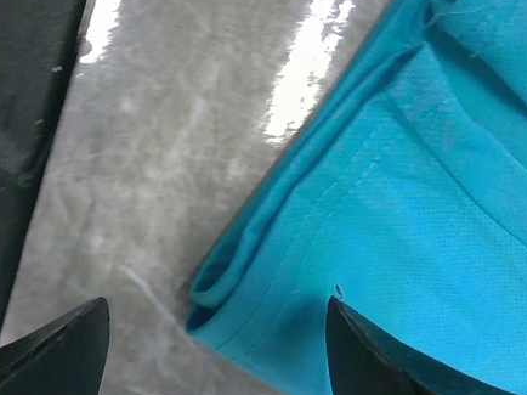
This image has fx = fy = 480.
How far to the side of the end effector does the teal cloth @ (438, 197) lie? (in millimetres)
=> From here, 75 mm right.
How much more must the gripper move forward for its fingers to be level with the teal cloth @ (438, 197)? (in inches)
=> Close to 1.4 in.
